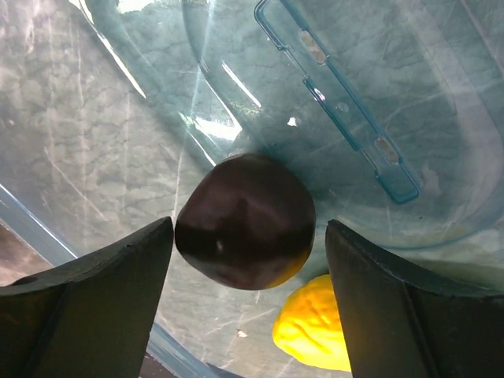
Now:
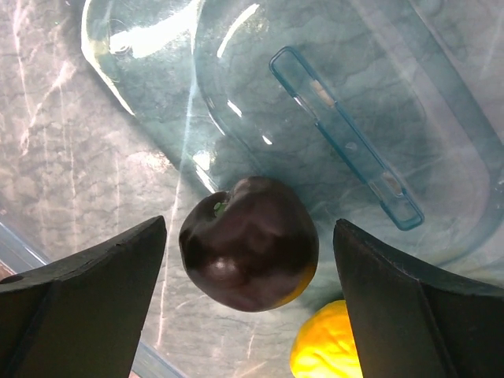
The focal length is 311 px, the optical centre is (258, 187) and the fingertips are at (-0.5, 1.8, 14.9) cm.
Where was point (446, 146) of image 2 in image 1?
out of view
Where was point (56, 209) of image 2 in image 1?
[64, 120]
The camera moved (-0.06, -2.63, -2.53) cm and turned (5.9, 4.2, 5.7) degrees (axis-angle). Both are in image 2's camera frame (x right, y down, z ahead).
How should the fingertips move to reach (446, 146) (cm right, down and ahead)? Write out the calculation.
Same point in image 1: out of view, so can't triangulate
Depth ≈ 14.3 cm
Right of the camera ≈ 8.8 cm
Down from the camera ≈ -1.9 cm
Offset = (right, down, depth) - fingertips = (8.8, -1.9, 14.3) - (-0.5, 1.8, 14.9) = (9.3, -3.7, -0.6) cm
Between the fingers? no
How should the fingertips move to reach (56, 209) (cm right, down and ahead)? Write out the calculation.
Same point in image 1: (64, 120)
Lens distortion: small
Without the rotation = (64, 120) rotated by (-5.9, -4.2, -5.7) degrees = (29, 172)
Disparity in y = 172 - 209 = -37 px
Pixels from centre = 172 - 187 = -15 px
Depth = (focal length * move down - pixels from centre * move ahead) / disparity = (311 * (-2.63) - (-15) * (-2.53)) / (-37) = (-817.93 - 37.95) / (-37) = -855.88 / (-37) = 23.1 cm
Right of the camera ≈ -15.2 cm
Down from the camera ≈ 1.6 cm
Offset = (right, down, depth) - fingertips = (-15.2, 1.6, 23.1) - (-0.5, 1.8, 14.9) = (-14.7, -0.2, 8.2) cm
Between the fingers? no
